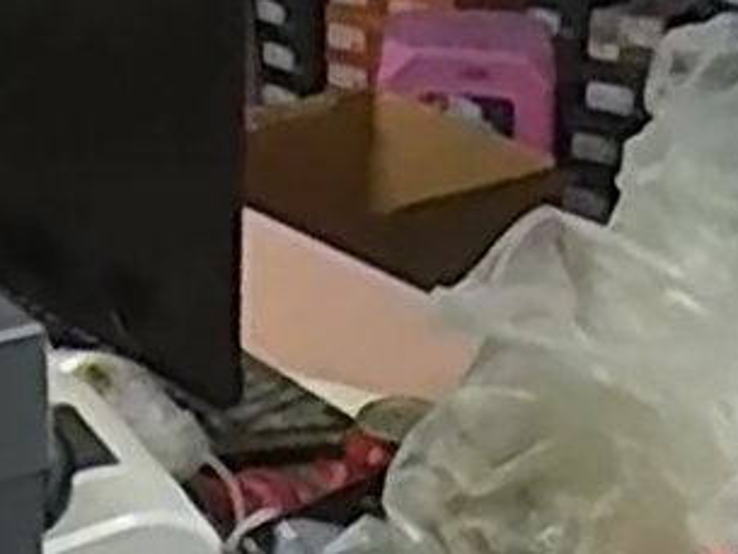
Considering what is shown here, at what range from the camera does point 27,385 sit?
564mm

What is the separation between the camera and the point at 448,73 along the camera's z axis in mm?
2954

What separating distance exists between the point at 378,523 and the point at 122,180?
38.6cm

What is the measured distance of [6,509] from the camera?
0.571 meters

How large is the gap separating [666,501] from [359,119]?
5.968ft

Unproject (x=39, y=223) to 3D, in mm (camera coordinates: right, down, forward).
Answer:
(-222, -36, 1227)

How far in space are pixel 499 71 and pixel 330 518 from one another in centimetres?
208.6

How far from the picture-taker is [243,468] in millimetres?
1129

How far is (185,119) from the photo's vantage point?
46.53 inches

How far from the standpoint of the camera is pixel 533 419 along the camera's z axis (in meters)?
0.871

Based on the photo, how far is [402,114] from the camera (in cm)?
258.7

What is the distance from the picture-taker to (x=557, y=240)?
909 mm

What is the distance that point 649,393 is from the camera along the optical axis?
0.800 meters

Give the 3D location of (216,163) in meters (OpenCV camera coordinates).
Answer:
(-0.098, -0.073, 1.175)

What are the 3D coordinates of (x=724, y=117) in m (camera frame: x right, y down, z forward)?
(0.177, -0.079, 0.927)
